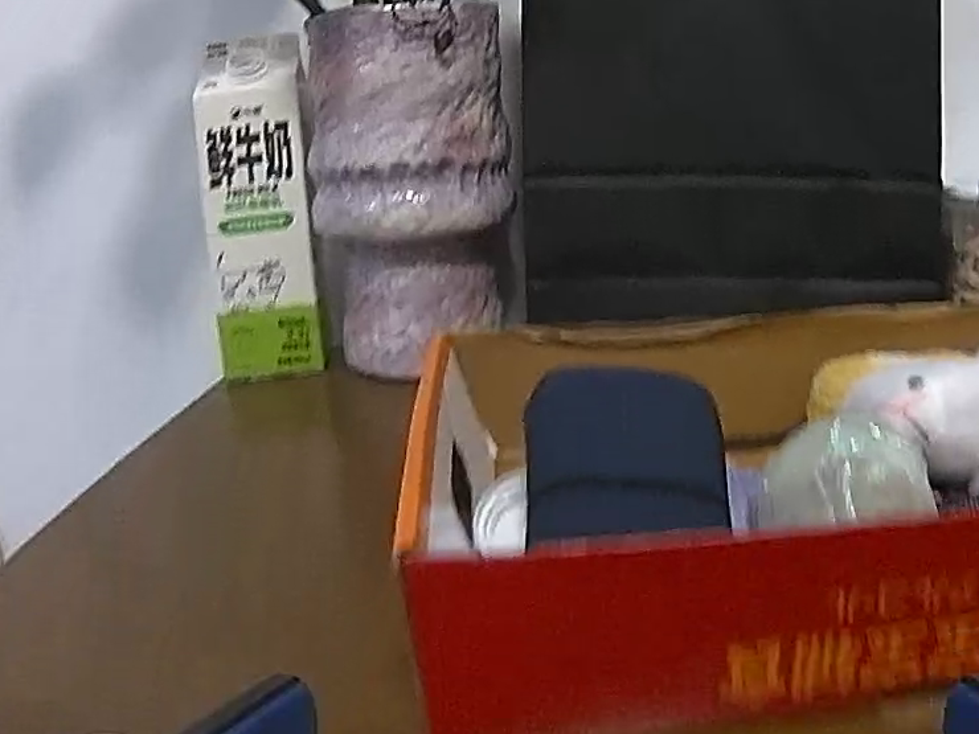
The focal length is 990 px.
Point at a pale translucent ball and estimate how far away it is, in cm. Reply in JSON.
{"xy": [850, 467], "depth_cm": 32.4}
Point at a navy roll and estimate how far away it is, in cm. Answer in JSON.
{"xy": [623, 452], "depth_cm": 34.1}
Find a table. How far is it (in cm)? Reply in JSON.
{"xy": [138, 560], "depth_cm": 40.2}
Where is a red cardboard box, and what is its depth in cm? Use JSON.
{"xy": [906, 624], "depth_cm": 28.0}
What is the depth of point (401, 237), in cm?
58.1
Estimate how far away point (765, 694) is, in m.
0.284
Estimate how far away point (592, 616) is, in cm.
26.4
